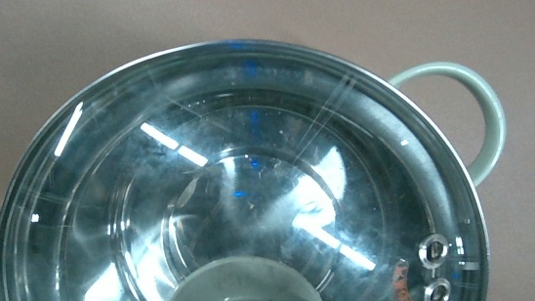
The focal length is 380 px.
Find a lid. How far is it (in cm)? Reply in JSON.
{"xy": [207, 153], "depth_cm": 21.5}
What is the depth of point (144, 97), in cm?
17.4
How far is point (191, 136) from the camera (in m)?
0.20
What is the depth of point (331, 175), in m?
0.21
